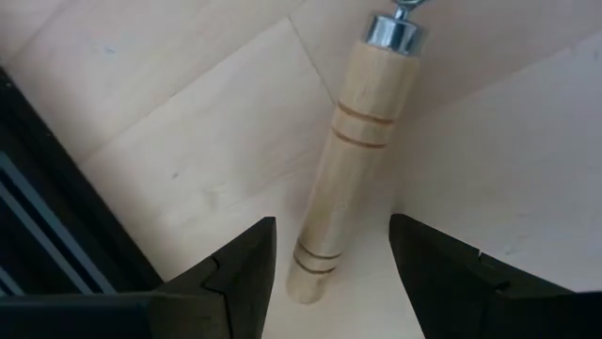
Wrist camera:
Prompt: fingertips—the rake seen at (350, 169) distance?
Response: roughly 0.03 m

